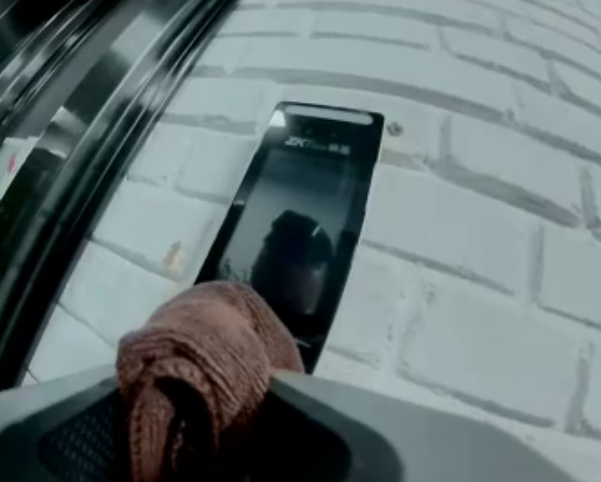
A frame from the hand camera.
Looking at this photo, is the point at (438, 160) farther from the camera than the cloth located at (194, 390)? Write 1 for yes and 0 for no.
1
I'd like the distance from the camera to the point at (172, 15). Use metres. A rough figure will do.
0.21m.
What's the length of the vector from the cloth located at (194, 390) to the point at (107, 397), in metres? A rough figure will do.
0.03m.
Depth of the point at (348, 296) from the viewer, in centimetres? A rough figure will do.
16cm.
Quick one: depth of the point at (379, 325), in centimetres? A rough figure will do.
16cm.
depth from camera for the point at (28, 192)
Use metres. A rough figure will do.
0.15m.
